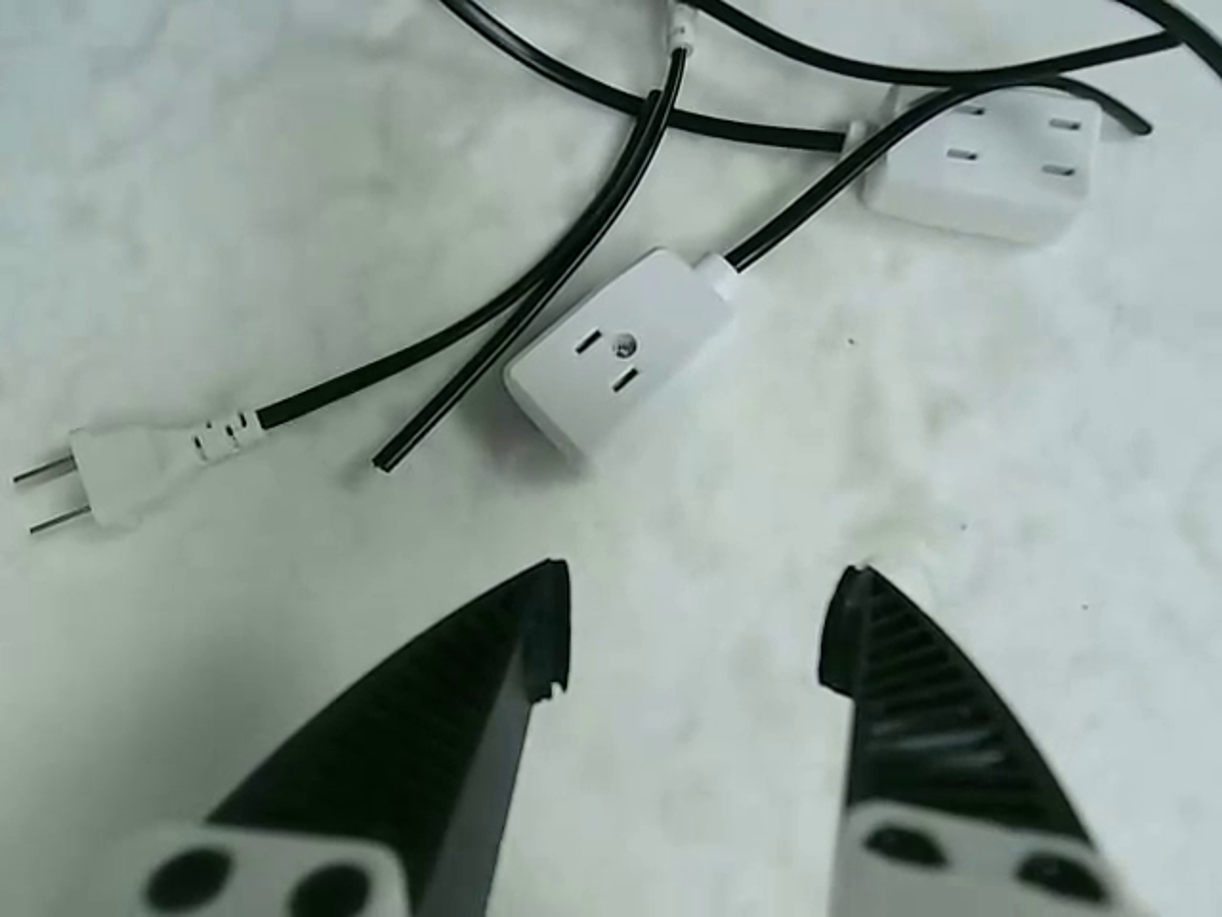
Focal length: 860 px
Spin the picture half a turn in its own plane. Which side of the loose plug is the double outlet near <993, 157> on then, right or left?
Left.
In standard image pixel coordinates, would the check x(the single outlet near <621, 348>) < x(the loose plug) pass?
No.
If the double outlet near <993, 157> is going to bump into the single outlet near <621, 348> by moving sideways, it has to move which way in the picture, left or right?
Left.
If a banner gradually covered the image from the bottom up, which of the loose plug or the double outlet near <993, 157> would be hidden first?
The loose plug.
Would a line sliding down from the top of the photo reach the double outlet near <993, 157> before the single outlet near <621, 348>?
Yes.
